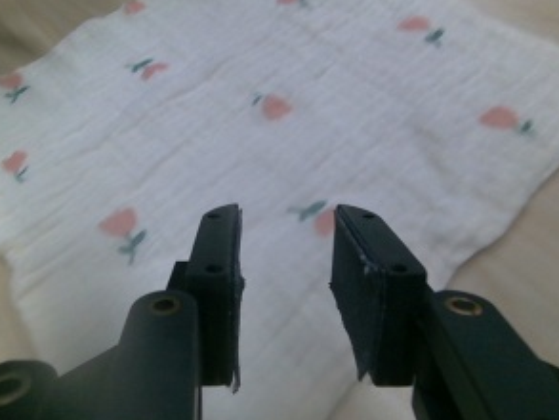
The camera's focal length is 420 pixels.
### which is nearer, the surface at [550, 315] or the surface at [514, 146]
the surface at [550, 315]

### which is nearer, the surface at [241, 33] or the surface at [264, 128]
the surface at [264, 128]

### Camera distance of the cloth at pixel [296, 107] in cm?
21.9 centimetres

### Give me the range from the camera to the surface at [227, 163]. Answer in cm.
20.3 centimetres

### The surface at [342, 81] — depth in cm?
22.6 centimetres

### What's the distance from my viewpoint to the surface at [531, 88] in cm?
21.1 centimetres

